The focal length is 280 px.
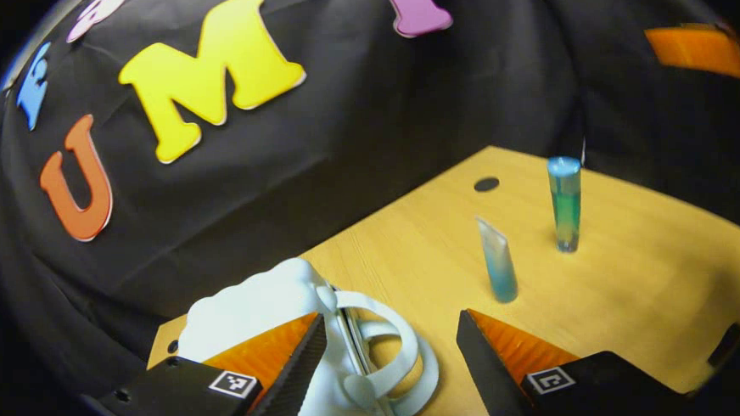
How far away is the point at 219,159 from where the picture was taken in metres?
0.449

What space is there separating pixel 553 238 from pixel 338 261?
384mm

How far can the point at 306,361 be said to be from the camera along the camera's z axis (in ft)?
0.333

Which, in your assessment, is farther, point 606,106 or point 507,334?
point 606,106

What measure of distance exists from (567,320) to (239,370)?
1.045 ft

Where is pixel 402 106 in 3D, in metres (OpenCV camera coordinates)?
(0.062, -0.229, 0.497)

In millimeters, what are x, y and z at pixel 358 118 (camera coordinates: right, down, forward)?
(-24, -193, 486)

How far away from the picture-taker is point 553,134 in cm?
57.2

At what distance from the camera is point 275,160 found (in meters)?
0.478

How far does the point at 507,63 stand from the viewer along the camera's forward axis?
495 millimetres

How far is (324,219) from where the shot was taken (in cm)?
55.0

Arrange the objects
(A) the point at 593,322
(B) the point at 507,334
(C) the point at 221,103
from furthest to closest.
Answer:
(C) the point at 221,103
(A) the point at 593,322
(B) the point at 507,334

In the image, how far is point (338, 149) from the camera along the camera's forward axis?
50.0 cm

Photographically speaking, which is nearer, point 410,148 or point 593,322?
point 593,322

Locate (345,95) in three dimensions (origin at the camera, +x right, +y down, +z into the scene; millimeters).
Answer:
(-49, -238, 463)

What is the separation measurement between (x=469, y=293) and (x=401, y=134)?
1.189 feet

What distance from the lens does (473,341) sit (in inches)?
4.29

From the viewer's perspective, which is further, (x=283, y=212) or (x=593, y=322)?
(x=283, y=212)

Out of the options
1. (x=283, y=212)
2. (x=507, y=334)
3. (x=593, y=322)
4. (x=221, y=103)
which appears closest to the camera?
(x=507, y=334)

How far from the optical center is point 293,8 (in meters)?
0.370

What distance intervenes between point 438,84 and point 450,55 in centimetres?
8.5

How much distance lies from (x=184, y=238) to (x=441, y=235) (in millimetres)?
532

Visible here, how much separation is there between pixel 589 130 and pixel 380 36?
2.057 feet
